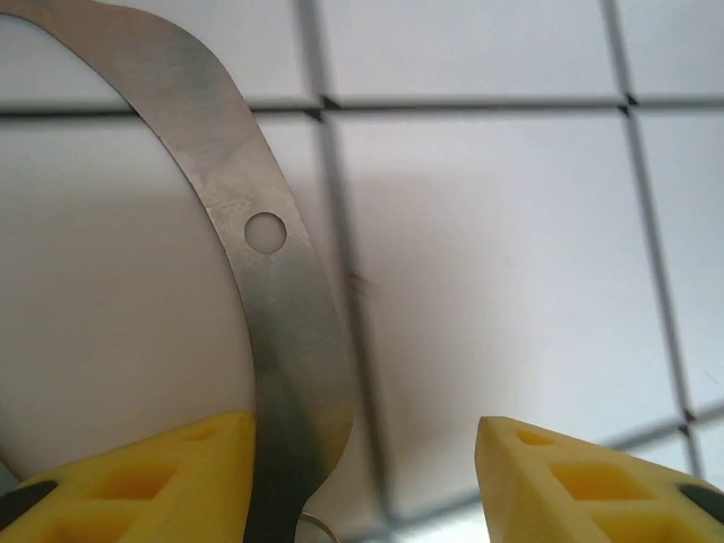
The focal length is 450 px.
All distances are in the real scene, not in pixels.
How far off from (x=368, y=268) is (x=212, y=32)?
64mm

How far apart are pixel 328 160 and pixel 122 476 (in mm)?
75

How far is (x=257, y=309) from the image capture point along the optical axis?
9.6 cm

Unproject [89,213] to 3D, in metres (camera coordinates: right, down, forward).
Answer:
(-0.054, -0.012, 0.088)

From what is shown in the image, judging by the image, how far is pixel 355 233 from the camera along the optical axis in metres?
0.11

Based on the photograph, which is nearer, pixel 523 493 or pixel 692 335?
pixel 523 493

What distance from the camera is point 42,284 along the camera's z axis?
8.5 centimetres

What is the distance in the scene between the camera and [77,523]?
2.32 inches

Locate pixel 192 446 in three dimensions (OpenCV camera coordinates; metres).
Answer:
(-0.028, 0.029, 0.076)

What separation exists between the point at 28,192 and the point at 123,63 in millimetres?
33

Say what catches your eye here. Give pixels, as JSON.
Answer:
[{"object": "curved grey-brown metal band", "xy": [289, 328]}]

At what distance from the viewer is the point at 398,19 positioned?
0.375 feet

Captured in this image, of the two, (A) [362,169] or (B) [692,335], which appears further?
(B) [692,335]

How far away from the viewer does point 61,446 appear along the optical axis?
83 mm

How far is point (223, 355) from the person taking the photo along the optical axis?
9.4 cm

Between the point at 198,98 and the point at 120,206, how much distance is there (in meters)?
0.03

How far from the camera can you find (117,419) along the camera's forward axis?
87 mm

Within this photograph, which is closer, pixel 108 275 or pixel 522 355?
pixel 108 275
